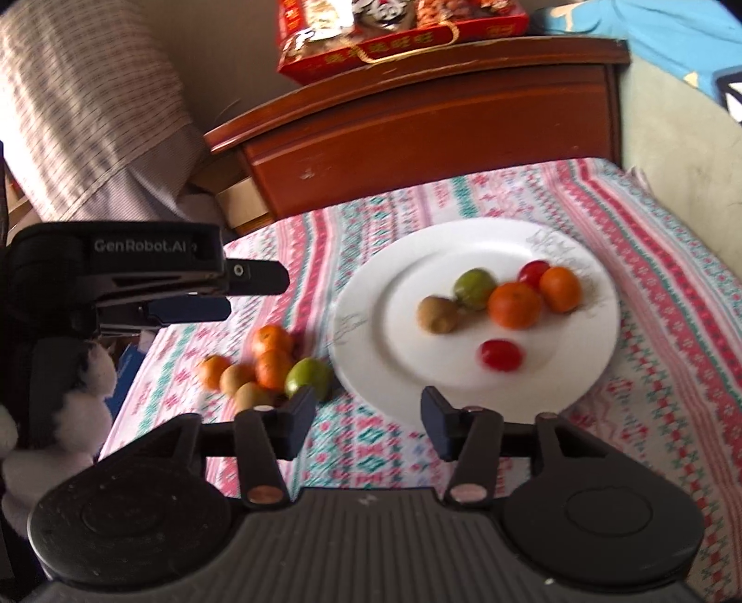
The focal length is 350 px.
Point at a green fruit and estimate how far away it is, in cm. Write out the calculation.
Pixel: (473, 288)
Opposite edges: (457, 279), (489, 296)
Size in the image = sqrt((489 - 457)^2 + (296 - 279)^2) = 36 px
Physical size: about 2.5 cm
Distance = focal length * physical size / size in the image = 350 * 2.5 / 36 = 24.3 cm
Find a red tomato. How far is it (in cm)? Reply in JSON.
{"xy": [533, 272], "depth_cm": 22.0}
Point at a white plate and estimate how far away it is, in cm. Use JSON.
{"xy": [579, 366], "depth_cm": 17.0}
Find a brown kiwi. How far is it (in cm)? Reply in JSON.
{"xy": [437, 314], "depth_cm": 21.7}
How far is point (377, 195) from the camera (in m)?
0.372
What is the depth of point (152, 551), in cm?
3.6
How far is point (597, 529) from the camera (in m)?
0.040
